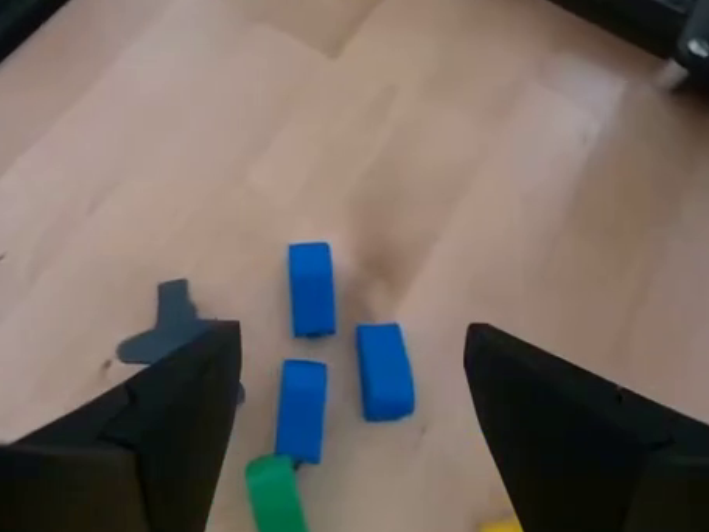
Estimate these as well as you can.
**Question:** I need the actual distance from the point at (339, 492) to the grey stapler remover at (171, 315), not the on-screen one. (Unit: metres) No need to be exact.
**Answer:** Best guess: 0.10 m.

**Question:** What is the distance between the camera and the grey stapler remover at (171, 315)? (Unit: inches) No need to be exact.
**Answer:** I'd estimate 8 in.

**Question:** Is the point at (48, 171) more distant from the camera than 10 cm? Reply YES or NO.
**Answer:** YES

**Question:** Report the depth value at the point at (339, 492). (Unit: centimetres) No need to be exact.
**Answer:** It's 20 cm away.

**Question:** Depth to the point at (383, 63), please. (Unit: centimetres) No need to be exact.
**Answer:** The point at (383, 63) sits about 27 cm away.

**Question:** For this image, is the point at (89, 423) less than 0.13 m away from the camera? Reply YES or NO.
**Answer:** YES

